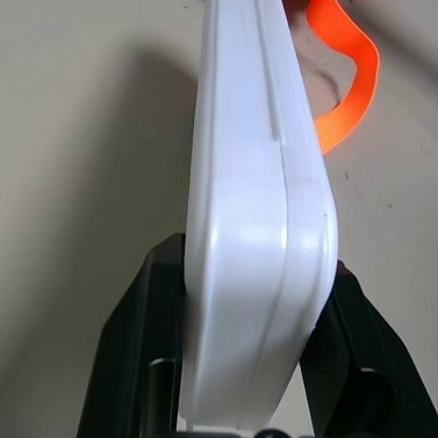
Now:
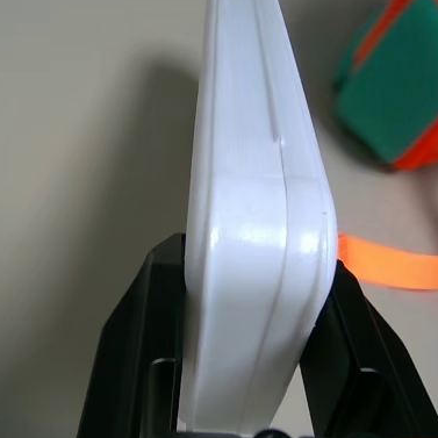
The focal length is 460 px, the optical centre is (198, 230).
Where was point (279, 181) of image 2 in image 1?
moved
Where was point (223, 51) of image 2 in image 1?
moved
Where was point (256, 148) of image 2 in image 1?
moved
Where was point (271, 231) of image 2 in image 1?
moved
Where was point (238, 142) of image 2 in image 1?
moved
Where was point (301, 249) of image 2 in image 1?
moved
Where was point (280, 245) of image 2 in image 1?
moved
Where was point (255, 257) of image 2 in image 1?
moved
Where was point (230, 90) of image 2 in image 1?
moved
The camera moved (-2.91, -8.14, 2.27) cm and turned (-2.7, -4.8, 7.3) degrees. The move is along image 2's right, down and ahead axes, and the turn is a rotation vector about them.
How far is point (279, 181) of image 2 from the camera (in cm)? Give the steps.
Match in image 1: it moved, so can't triangulate
Depth by eye ≈ 10.0 cm
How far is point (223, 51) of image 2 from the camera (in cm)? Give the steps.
Match in image 1: it moved, so can't triangulate
Depth by eye ≈ 13.2 cm
